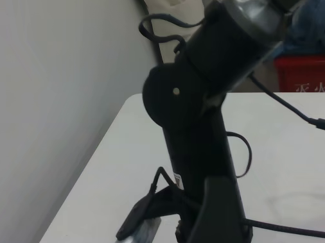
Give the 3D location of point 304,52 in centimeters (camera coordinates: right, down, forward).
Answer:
(52.2, -25.3, 143.6)

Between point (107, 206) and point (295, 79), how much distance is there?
1035 mm

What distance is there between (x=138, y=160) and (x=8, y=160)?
0.247 metres

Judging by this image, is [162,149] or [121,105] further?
[121,105]

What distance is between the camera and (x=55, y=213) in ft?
2.784

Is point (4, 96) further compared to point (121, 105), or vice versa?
point (121, 105)

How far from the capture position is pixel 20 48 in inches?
30.00

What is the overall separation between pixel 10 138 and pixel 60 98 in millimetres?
174

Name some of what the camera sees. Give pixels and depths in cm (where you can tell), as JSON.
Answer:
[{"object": "loose cable", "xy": [298, 231]}, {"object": "red box", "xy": [323, 74], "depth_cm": 143.7}]

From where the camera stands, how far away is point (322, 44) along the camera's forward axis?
1371 mm

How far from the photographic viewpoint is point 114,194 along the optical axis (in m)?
0.772

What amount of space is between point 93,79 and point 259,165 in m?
0.503

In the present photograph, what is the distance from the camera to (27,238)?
78.7 cm

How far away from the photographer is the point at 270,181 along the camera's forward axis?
0.691m

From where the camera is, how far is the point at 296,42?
143.0 cm

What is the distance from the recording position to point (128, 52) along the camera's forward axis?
48.08 inches

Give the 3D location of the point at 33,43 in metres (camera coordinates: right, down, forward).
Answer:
(-0.257, -0.156, 0.795)
